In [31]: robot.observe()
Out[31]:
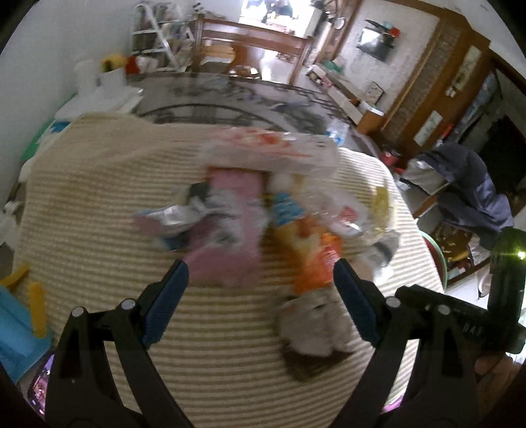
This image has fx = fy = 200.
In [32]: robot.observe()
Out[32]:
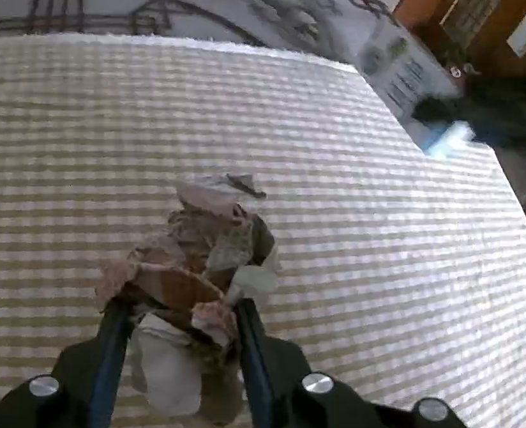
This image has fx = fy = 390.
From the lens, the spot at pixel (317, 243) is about 24.5 cm away.
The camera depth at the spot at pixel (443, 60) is 220.9 cm.
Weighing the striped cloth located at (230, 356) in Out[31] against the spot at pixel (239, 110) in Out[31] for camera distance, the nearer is the striped cloth located at (230, 356) in Out[31].
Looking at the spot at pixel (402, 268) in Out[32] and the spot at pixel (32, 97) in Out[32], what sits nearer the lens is the spot at pixel (32, 97) in Out[32].
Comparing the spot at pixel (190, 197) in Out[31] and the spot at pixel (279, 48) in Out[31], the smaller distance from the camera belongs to the spot at pixel (190, 197) in Out[31].
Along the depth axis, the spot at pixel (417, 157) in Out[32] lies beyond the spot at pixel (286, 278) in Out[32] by 10.9 cm.
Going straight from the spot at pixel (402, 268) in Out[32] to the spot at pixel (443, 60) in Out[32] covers 244.8 cm.
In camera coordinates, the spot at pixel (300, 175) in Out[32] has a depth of 26.7 cm.
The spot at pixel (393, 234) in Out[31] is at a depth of 24.6 cm.
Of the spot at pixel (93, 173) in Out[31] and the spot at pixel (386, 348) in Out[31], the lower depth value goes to the spot at pixel (386, 348) in Out[31].
